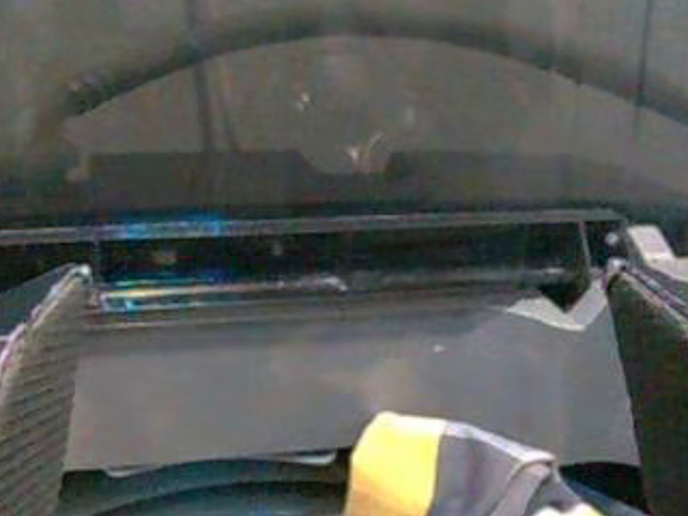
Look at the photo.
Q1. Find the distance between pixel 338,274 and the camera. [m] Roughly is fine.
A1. Pixel 338,274 sits about 0.36 meters away.

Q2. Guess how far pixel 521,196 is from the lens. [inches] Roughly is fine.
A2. The camera is 15 inches from pixel 521,196.

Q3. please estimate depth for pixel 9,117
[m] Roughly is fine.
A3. The camera is 0.32 meters from pixel 9,117.

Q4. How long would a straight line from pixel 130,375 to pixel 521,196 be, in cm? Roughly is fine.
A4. Close to 18 centimeters.

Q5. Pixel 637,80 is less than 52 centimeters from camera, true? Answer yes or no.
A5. Yes

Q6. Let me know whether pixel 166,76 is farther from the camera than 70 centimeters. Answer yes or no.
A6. No

